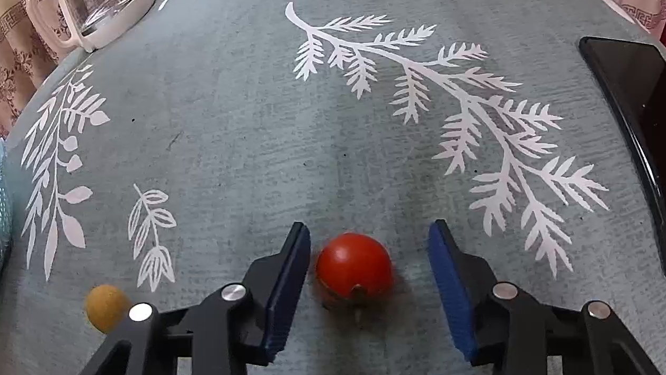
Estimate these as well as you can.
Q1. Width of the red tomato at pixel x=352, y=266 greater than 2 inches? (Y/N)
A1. N

